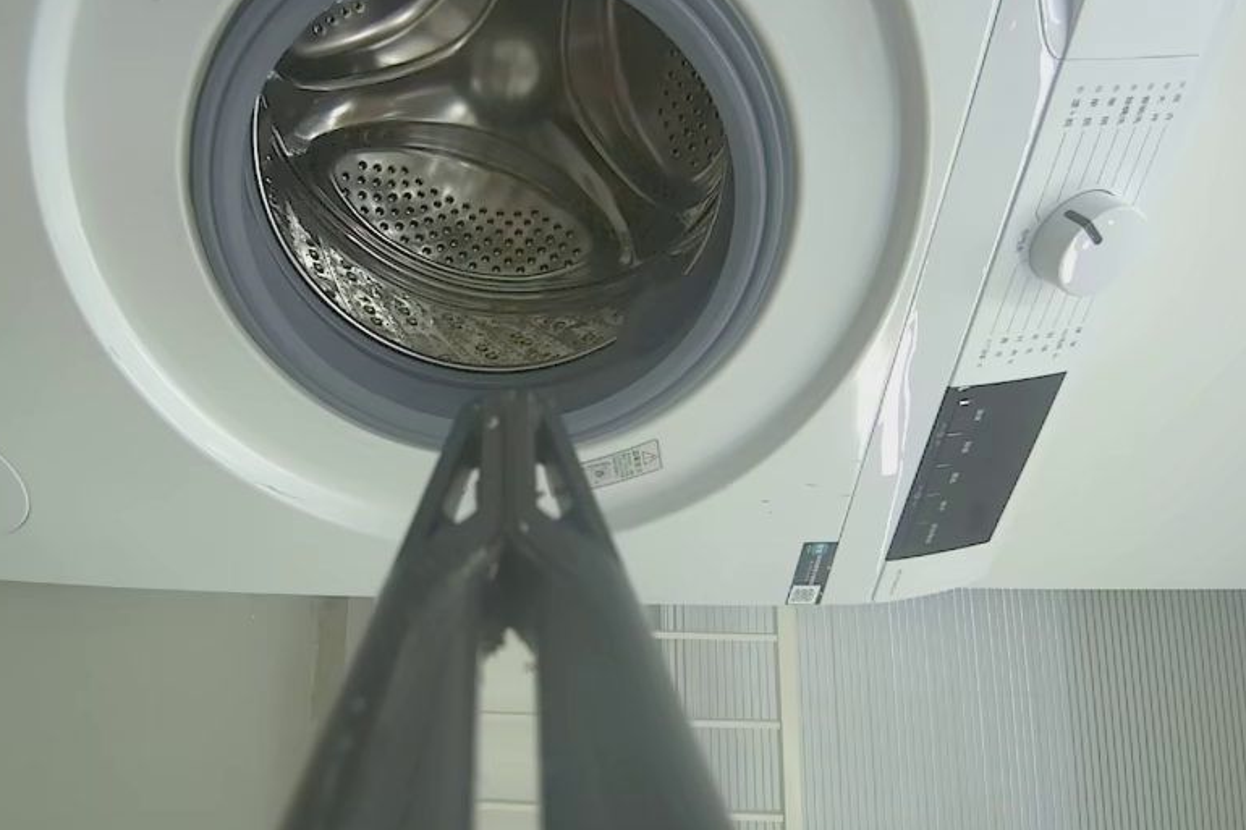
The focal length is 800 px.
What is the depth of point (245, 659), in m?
1.326
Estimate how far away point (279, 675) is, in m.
1.475
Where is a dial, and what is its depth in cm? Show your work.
Location: (1083, 245)
Endpoints: (1049, 280), (1127, 203)
Apparent size = √((1127 - 1049)² + (280 - 203)²) = 110 px
Physical size ≈ 5.7 cm
Distance = focal length × physical size / apparent size = 800 × 5.7 / 110 = 41.5 cm
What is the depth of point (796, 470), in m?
0.531
